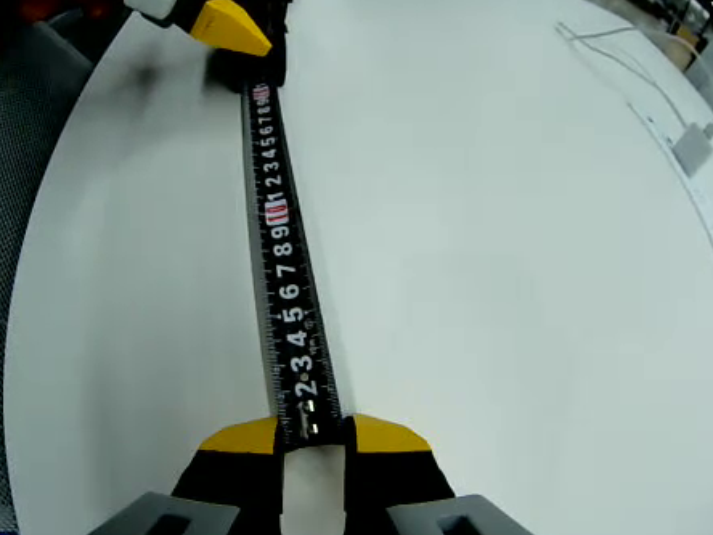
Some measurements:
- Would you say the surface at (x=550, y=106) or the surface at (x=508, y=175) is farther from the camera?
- The surface at (x=550, y=106)
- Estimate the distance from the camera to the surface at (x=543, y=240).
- 163mm
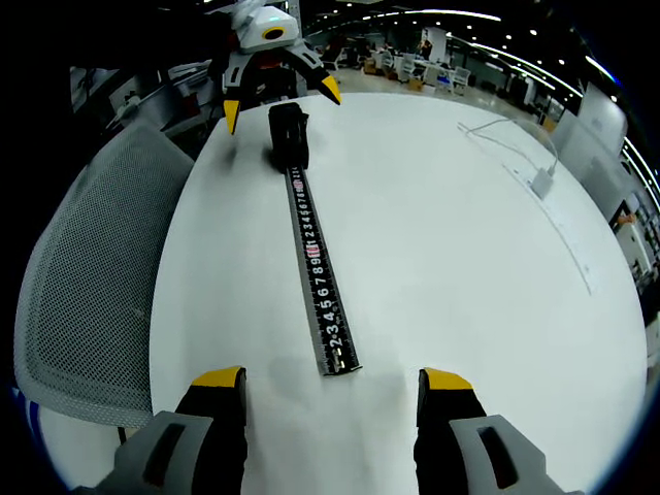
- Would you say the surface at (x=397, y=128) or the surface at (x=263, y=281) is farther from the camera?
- The surface at (x=397, y=128)
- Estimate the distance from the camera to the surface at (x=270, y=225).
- 212mm
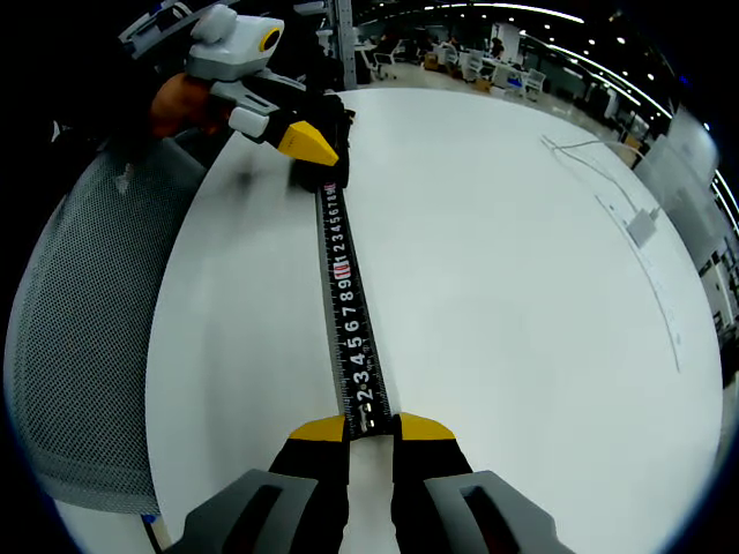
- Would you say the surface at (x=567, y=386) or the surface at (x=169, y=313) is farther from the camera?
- The surface at (x=169, y=313)
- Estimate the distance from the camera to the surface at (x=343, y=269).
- 154mm
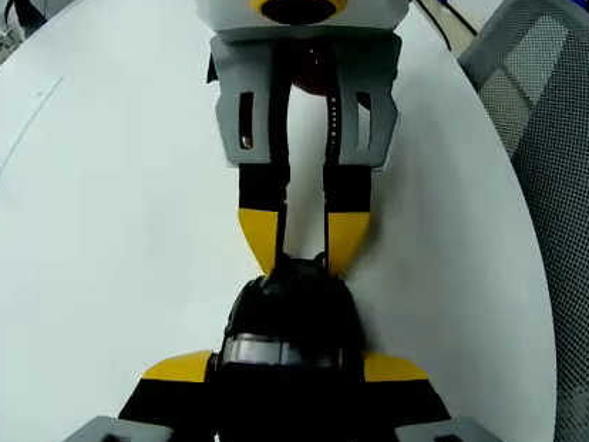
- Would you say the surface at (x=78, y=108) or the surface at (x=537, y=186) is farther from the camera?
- The surface at (x=78, y=108)
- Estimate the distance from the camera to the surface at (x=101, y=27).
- 441mm
